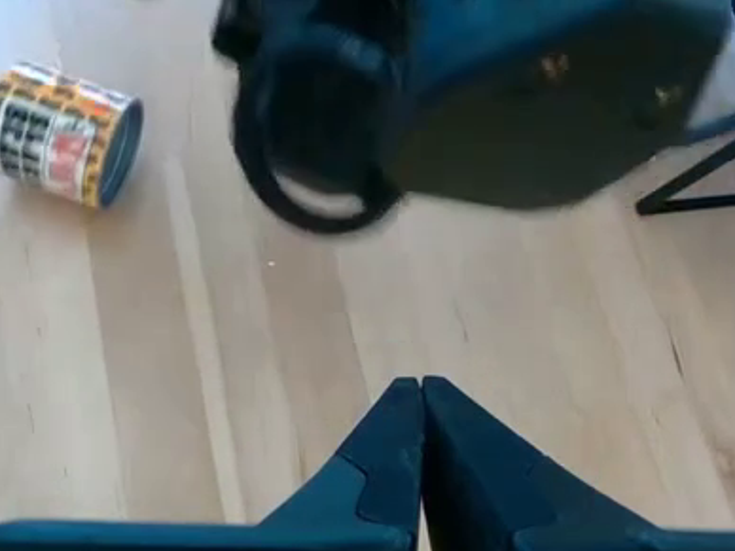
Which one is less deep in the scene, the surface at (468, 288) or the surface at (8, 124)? surface at (8, 124)
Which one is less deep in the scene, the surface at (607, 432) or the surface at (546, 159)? surface at (546, 159)
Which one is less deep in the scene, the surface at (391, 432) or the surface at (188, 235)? surface at (391, 432)
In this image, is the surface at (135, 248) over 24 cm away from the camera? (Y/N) Y.
